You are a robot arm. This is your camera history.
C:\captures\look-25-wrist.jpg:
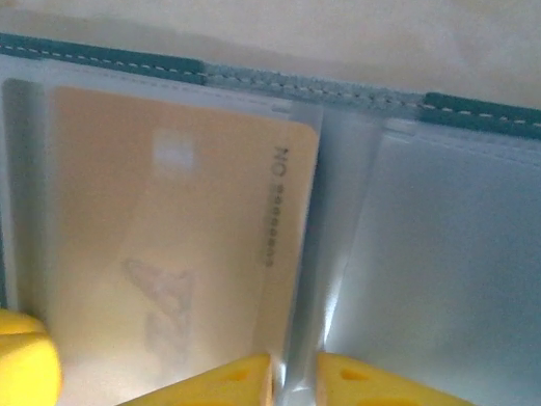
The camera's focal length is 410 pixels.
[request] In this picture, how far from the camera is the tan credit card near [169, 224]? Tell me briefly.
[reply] Somewhere near 9.8 cm.
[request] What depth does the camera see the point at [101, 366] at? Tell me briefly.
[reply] Approximately 10.8 cm.
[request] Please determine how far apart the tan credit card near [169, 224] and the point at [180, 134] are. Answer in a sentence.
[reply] They're about 2.2 cm apart.
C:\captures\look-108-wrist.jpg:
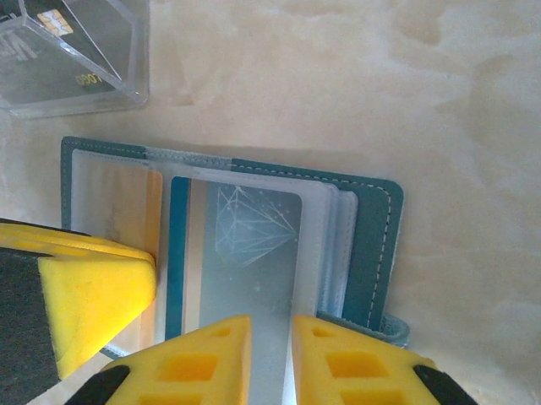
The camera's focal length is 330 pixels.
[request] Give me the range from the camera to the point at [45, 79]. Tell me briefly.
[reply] 14.7 cm, roughly.
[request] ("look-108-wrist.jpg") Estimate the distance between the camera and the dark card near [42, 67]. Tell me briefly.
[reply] Roughly 14.0 cm.
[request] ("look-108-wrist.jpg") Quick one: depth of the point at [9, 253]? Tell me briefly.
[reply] Somewhere near 8.9 cm.
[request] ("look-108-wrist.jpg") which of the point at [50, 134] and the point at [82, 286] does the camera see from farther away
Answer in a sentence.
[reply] The point at [50, 134], it's more distant.
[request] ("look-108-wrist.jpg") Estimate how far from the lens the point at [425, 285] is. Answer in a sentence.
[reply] I'd say 9.6 cm.
